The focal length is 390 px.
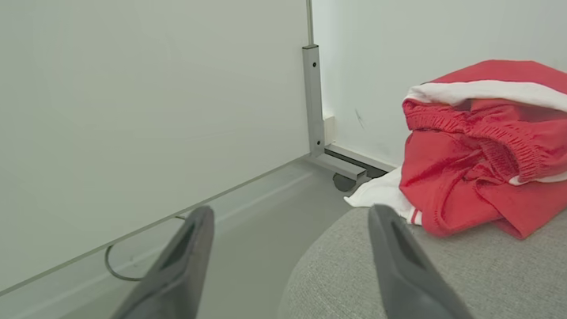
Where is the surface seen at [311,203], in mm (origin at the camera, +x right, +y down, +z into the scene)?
(82, 129, 1094)

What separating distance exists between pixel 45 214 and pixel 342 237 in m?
0.618

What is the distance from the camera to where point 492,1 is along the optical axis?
2.473 ft

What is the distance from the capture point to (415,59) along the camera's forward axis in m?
0.908

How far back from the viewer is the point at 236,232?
99.1 cm

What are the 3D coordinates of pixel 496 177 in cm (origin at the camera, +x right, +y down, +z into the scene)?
(18.7, 1.6, 33.0)

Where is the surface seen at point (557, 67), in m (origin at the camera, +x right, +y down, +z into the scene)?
(0.499, -0.167, 0.698)

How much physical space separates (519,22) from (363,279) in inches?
26.05

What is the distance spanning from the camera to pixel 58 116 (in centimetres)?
69.9

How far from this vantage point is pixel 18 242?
69.5 centimetres

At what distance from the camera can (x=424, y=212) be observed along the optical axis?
1.077ft

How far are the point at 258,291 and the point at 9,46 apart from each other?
606 mm

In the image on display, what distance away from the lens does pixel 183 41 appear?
0.815 metres

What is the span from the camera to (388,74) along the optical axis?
0.975 m

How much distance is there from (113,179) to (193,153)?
18.4cm

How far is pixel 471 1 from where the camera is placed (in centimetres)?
78.2

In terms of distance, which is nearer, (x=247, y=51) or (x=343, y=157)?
(x=247, y=51)

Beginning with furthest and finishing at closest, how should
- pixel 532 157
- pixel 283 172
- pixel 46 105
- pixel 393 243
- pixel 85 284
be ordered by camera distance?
pixel 283 172
pixel 85 284
pixel 46 105
pixel 532 157
pixel 393 243

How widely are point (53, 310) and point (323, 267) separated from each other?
0.677 metres

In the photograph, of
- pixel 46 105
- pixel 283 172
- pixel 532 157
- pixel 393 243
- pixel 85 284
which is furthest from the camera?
pixel 283 172

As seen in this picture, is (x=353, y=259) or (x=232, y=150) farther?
(x=232, y=150)

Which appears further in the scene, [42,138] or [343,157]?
[343,157]

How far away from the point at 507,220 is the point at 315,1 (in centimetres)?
90.3
